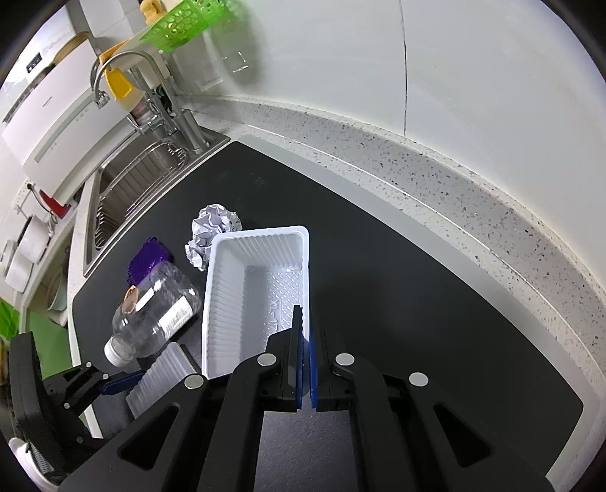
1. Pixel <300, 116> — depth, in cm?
around 26.4 cm
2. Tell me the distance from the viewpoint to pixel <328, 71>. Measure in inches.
around 7.3 in
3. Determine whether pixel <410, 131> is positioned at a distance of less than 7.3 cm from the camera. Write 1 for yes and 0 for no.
0
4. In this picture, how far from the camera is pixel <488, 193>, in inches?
around 5.6 in
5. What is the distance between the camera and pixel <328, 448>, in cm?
around 12.9 cm
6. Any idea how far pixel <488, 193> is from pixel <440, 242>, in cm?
around 6.7 cm
